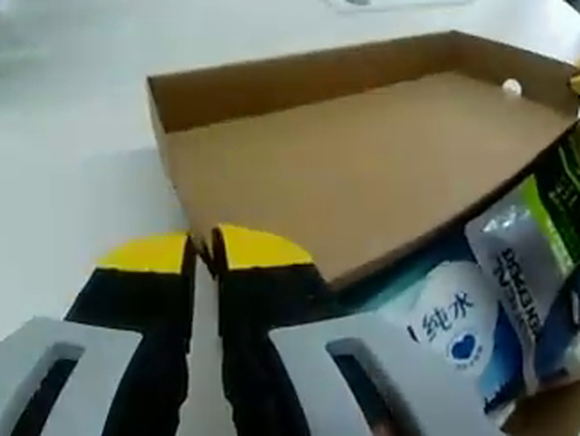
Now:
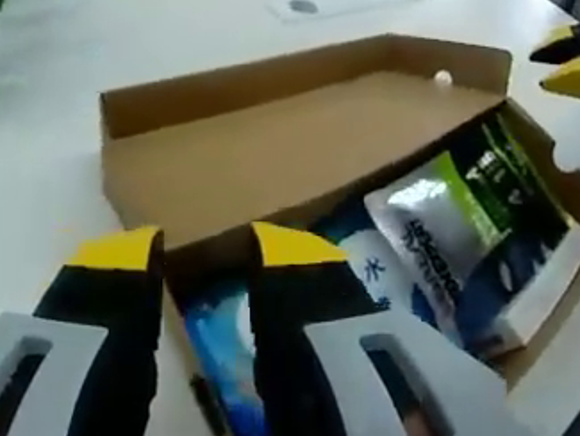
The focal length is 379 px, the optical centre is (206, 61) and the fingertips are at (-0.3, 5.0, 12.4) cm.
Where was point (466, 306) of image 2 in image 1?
[545, 341]
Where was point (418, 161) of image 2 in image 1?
[508, 187]
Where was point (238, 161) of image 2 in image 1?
[304, 162]
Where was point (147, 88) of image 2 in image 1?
[201, 74]
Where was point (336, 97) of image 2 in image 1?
[403, 97]
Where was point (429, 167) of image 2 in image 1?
[517, 192]
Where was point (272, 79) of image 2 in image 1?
[334, 72]
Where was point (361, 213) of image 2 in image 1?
[460, 244]
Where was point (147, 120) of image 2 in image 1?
[202, 114]
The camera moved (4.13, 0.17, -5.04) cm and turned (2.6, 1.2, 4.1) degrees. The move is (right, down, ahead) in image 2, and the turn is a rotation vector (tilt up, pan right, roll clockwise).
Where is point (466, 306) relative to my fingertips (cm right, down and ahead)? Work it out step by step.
In image 1: (545, 341)
Lens distortion: too large to triangulate
Depth by eye ≈ 14.0 cm
Right of the camera ≈ 14.6 cm
Down from the camera ≈ 13.7 cm
Offset = (right, down, depth) - fingertips = (14.6, 13.7, 14.0) - (-0.3, 5.0, 12.4) = (14.9, 8.7, 1.6) cm
Between the fingers? no
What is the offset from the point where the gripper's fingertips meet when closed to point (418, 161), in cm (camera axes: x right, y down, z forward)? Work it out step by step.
In image 1: (508, 187)
Lens distortion: too large to triangulate
Depth by eye ≈ 20.9 cm
Right of the camera ≈ 13.6 cm
Down from the camera ≈ 6.4 cm
Offset = (right, down, depth) - fingertips = (13.6, 6.4, 20.9) - (-0.3, 5.0, 12.4) = (13.9, 1.4, 8.5) cm
Between the fingers? no
